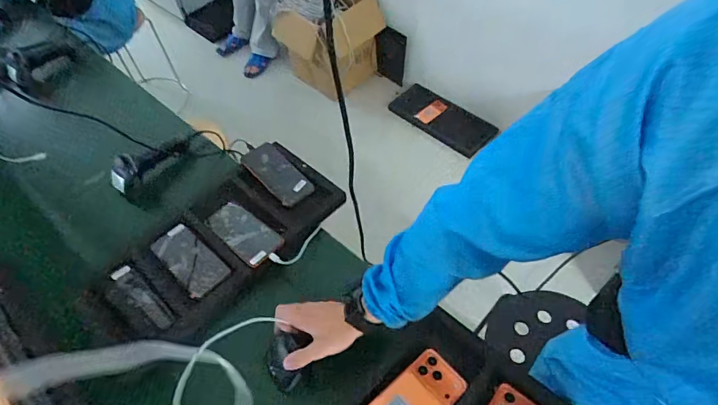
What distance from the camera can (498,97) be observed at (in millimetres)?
1779

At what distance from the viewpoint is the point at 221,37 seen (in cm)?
251.5

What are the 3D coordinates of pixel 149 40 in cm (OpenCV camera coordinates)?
(-95.0, -73.4, 191.1)

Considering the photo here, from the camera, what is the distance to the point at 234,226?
2.624 ft

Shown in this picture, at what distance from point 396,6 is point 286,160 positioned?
0.819m

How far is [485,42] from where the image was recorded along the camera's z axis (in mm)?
1475

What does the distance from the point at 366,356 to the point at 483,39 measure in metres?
1.224

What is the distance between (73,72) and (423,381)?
1.103 m

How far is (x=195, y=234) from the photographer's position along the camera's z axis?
79.8cm

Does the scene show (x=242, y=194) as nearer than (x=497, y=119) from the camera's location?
Yes

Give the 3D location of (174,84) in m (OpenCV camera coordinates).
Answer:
(-0.945, -0.604, 2.149)

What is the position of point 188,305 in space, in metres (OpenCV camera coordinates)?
(-0.289, 0.175, 0.714)

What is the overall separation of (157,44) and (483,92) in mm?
1487

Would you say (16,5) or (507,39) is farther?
(507,39)

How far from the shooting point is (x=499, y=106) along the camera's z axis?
181.4 centimetres

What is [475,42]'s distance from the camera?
1.482 metres

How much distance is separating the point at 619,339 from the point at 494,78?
133.3 centimetres

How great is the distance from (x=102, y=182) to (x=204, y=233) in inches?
12.22

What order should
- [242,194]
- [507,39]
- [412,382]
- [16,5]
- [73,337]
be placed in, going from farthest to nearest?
[507,39] > [16,5] > [242,194] > [73,337] > [412,382]

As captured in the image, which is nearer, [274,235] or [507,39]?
[274,235]

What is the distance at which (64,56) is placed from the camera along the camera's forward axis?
104.4 cm

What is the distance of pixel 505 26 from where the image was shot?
55.13 inches

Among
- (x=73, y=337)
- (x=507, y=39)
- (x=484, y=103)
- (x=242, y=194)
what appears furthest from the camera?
(x=484, y=103)
